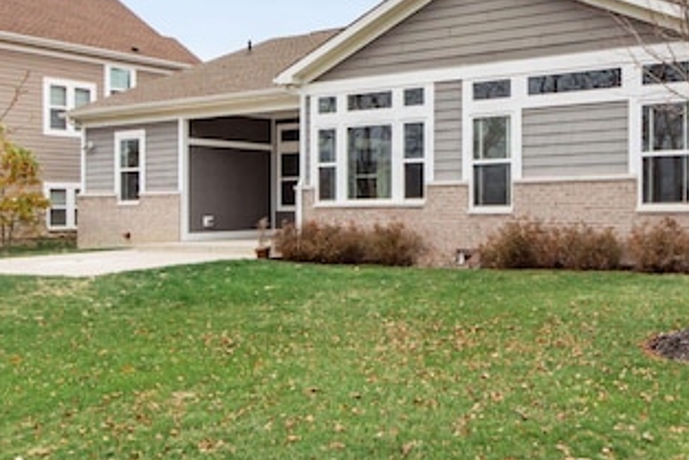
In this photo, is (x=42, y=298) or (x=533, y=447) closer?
(x=533, y=447)

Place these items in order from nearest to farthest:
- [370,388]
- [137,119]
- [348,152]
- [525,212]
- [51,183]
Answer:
[370,388] → [525,212] → [348,152] → [137,119] → [51,183]

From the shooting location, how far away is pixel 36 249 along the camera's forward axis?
23715mm

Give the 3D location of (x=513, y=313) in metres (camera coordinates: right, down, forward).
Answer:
(2.01, 0.99, 9.99)

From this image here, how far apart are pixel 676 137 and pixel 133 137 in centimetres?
1452

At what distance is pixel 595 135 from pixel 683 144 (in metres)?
1.51

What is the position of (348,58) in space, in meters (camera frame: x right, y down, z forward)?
(0.09, -3.55, 17.43)

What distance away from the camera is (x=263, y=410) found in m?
6.73

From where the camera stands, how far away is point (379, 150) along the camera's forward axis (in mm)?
17016

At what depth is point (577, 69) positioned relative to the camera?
14.0 m

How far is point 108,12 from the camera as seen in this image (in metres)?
31.0

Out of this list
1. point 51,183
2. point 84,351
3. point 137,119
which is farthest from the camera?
point 51,183

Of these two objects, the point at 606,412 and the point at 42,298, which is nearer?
the point at 606,412

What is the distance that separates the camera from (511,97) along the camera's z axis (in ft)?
48.7

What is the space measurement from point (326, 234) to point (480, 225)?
128 inches

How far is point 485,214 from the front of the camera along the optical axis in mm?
15382

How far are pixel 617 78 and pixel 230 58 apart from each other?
13.3 m

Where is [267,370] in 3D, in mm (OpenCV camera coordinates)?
(-653, 1239, 7994)

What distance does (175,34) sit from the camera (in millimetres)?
33564

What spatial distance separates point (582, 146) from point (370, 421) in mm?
9129

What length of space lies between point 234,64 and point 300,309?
13227mm

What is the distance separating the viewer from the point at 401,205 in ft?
54.4

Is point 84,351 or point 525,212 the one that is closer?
point 84,351
